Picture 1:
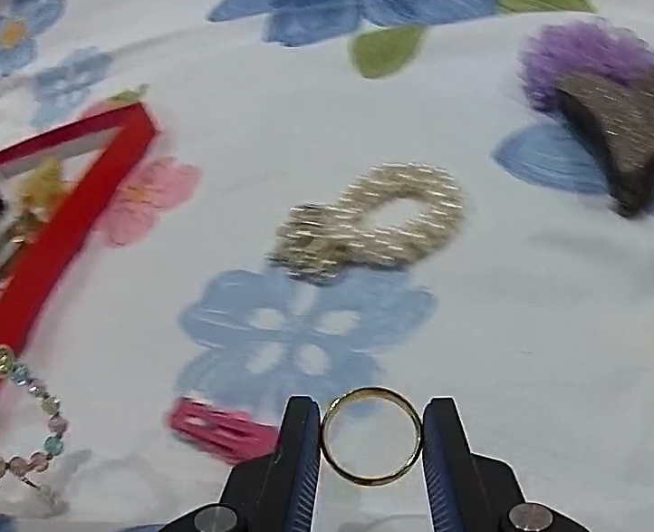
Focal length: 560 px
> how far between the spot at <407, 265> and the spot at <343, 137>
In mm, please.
The spot at <407, 265> and the spot at <343, 137> are 107 millimeters apart.
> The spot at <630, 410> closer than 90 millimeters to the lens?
No.
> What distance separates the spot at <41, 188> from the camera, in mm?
The spot at <41, 188> lies at roughly 353 millimeters from the camera.
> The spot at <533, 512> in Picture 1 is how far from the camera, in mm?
The camera's distance to the spot at <533, 512> in Picture 1 comes out to 76 millimeters.
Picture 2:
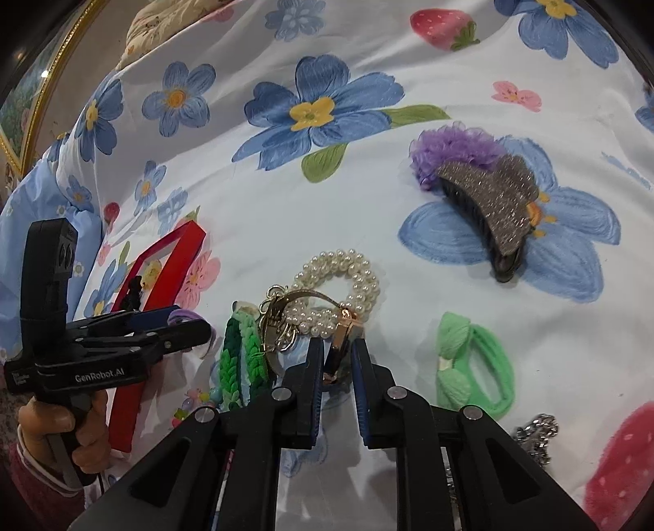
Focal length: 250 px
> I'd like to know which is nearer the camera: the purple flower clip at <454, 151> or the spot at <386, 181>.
Comparing the purple flower clip at <454, 151> with the spot at <386, 181>, the nearer to the camera is the purple flower clip at <454, 151>.
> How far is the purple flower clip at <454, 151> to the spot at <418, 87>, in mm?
Measured in 3D, the distance from the purple flower clip at <454, 151> to the spot at <418, 87> is 215 millimeters.
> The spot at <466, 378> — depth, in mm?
The depth of the spot at <466, 378> is 90 millimeters.
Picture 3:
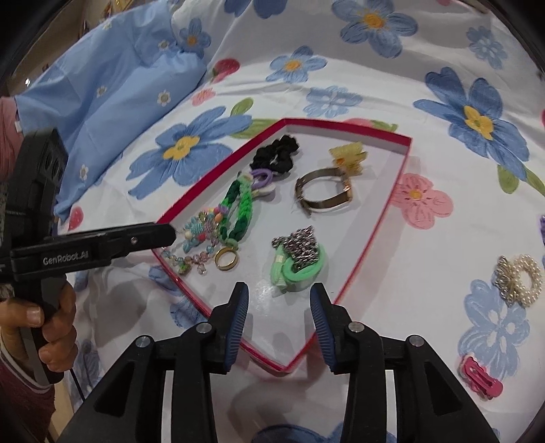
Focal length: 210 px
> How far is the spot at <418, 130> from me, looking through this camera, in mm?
From the lens, the spot at <418, 130> is about 236 millimeters away.
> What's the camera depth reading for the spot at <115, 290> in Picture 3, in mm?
From the lens, the spot at <115, 290> in Picture 3 is about 153 millimeters away.
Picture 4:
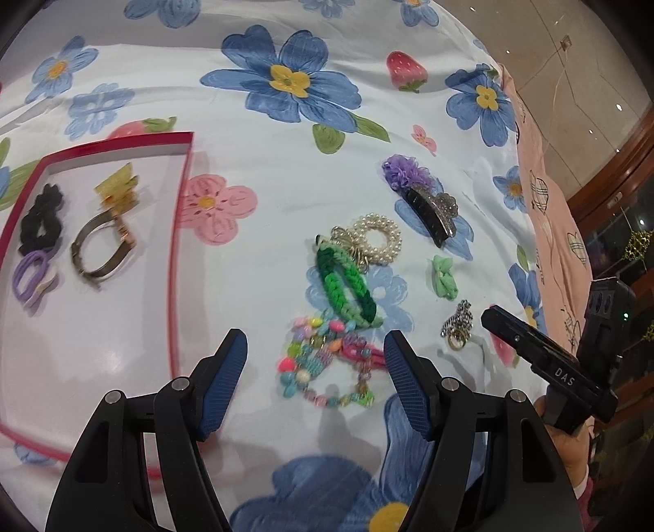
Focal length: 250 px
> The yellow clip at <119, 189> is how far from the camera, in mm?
The depth of the yellow clip at <119, 189> is 157 millimeters.
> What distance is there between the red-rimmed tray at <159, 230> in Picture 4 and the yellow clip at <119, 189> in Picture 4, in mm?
As the crow flies, the red-rimmed tray at <159, 230> in Picture 4 to the yellow clip at <119, 189> in Picture 4 is 55 millimeters.
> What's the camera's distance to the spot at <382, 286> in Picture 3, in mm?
The spot at <382, 286> in Picture 3 lies at roughly 145 millimeters from the camera.
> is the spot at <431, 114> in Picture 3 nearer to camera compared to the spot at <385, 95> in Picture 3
Yes.
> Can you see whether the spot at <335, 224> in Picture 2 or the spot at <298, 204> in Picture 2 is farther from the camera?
Of the spot at <335, 224> in Picture 2 and the spot at <298, 204> in Picture 2, the camera is farther from the spot at <298, 204> in Picture 2.
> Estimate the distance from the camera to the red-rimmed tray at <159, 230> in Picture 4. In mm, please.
The depth at the red-rimmed tray at <159, 230> in Picture 4 is 180 millimeters.
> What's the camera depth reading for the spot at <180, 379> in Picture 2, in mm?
Judging by eye, the spot at <180, 379> in Picture 2 is 174 millimeters from the camera.
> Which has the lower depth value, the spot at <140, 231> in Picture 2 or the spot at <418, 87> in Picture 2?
Of the two, the spot at <140, 231> in Picture 2 and the spot at <418, 87> in Picture 2, the one nearest the camera is the spot at <418, 87> in Picture 2.
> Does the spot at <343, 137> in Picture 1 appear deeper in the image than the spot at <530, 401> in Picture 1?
Yes.
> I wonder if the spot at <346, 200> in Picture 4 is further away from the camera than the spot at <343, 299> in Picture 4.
Yes.
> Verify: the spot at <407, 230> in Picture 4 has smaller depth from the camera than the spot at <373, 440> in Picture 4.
No.
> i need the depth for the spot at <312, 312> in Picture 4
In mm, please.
The distance from the camera to the spot at <312, 312> in Picture 4 is 198 millimeters.
